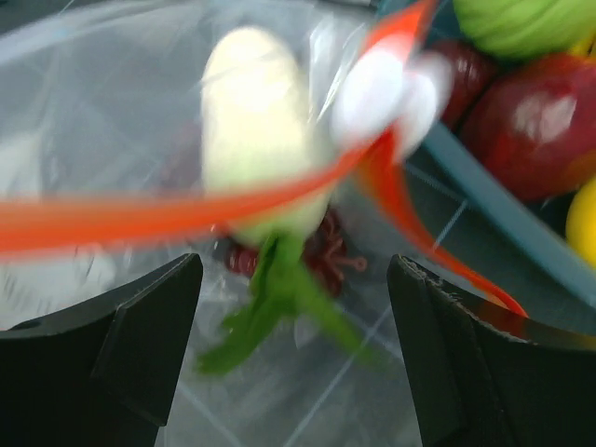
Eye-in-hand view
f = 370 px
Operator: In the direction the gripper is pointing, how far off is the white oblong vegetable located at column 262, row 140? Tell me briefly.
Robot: About 0.044 m along the axis.
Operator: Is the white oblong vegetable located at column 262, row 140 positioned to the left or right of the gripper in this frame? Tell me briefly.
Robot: It's left for the white oblong vegetable located at column 262, row 140.
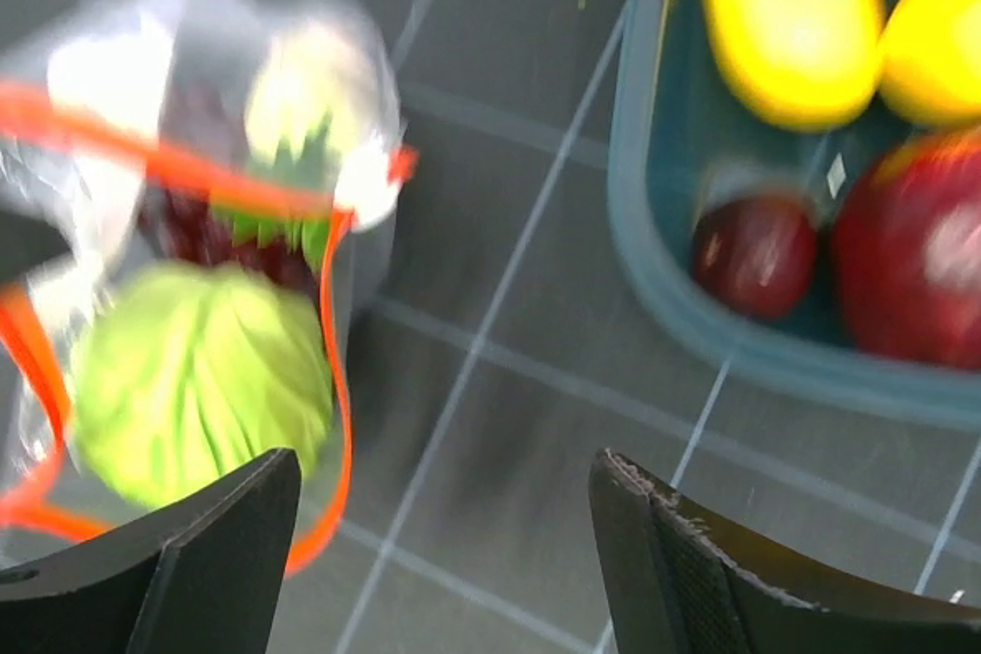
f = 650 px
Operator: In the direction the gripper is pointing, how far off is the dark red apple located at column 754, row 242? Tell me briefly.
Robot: About 0.117 m along the axis.
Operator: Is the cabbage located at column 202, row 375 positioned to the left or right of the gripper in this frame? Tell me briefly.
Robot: It's left for the cabbage located at column 202, row 375.
